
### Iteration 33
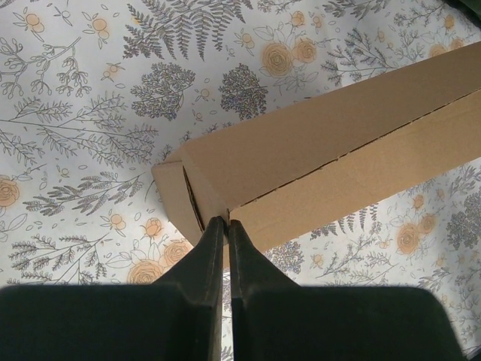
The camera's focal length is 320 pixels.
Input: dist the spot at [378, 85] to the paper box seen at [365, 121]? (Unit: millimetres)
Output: ~46 mm

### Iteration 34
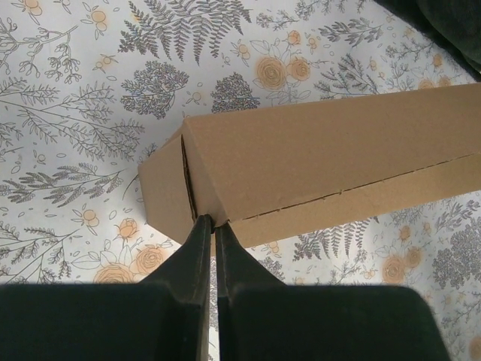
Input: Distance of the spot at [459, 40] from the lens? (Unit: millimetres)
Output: ~460 mm
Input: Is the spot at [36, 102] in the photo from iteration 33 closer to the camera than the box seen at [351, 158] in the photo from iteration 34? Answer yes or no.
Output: no
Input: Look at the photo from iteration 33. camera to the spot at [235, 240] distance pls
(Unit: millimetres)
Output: ~113 mm
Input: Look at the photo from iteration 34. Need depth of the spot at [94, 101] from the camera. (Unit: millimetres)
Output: ~304 mm
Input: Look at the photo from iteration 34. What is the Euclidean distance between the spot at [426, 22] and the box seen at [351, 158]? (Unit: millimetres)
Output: ~433 mm
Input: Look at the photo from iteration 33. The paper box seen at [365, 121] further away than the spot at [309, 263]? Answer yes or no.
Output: no
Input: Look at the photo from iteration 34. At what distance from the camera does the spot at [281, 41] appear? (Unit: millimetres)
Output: ~392 mm
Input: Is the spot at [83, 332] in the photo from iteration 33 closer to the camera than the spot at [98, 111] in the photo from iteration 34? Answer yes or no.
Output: yes
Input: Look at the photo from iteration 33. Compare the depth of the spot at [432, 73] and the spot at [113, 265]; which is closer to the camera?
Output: the spot at [432, 73]
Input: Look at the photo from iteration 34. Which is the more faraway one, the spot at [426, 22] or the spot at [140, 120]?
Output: the spot at [426, 22]
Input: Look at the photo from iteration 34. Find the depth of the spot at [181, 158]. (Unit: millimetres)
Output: ~171 mm
